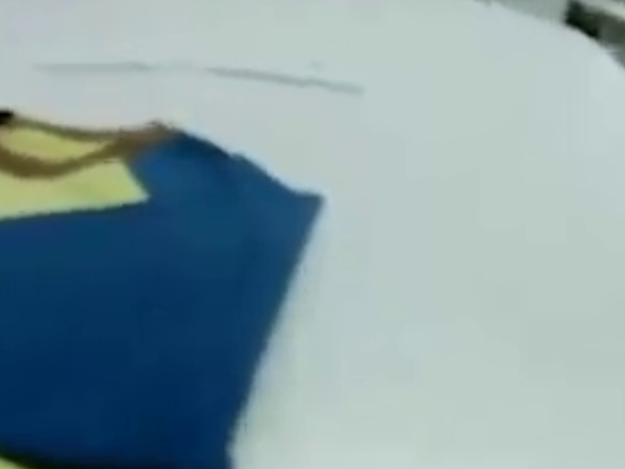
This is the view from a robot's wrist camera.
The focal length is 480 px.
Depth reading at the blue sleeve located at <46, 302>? 16.6 cm
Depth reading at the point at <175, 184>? 23.9 cm
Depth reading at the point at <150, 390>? 13.9 cm
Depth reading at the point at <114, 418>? 13.0 cm
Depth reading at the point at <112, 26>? 50.0 cm
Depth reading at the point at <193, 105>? 32.4 cm
